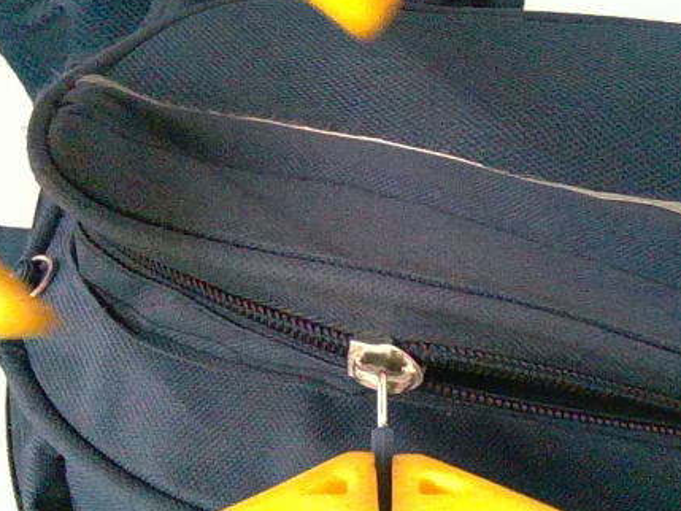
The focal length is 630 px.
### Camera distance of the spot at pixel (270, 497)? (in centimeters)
Around 7.7 centimeters

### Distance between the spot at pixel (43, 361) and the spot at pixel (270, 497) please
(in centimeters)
Around 9.5 centimeters

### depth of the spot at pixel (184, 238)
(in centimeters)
Around 13.2 centimeters

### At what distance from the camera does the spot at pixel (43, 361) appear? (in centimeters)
Around 15.0 centimeters

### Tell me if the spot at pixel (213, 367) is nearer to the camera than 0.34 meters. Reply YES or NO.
YES

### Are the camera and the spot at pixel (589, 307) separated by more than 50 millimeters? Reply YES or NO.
YES

